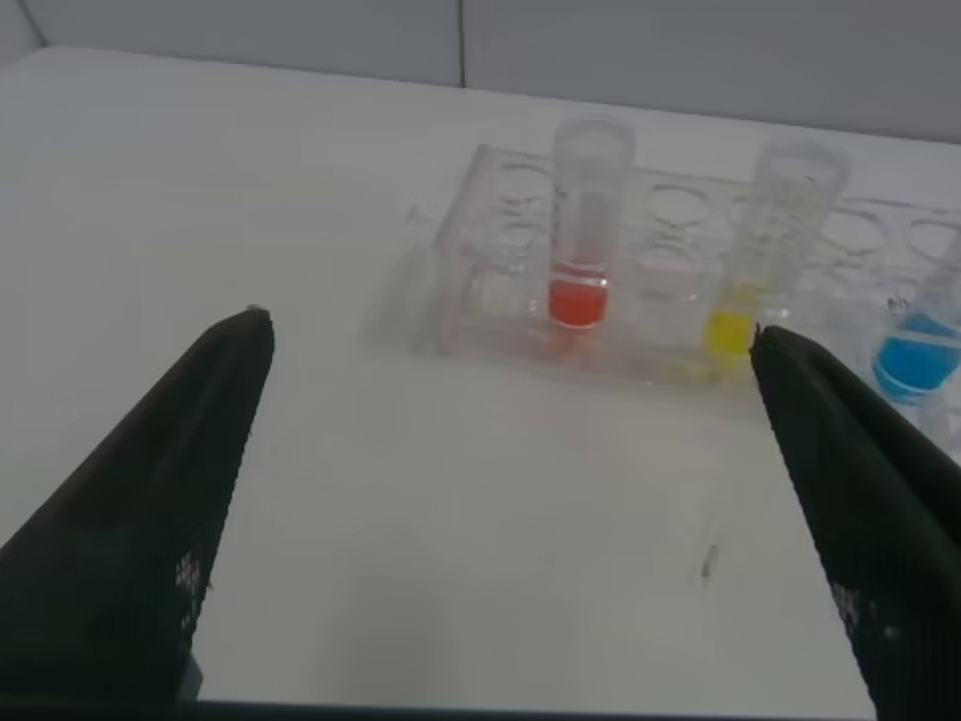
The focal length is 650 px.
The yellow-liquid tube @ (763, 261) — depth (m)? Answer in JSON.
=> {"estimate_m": 0.256}
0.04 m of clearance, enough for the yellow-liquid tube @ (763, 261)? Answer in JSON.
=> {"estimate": true}
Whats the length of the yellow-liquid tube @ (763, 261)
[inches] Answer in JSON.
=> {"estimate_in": 4.0}
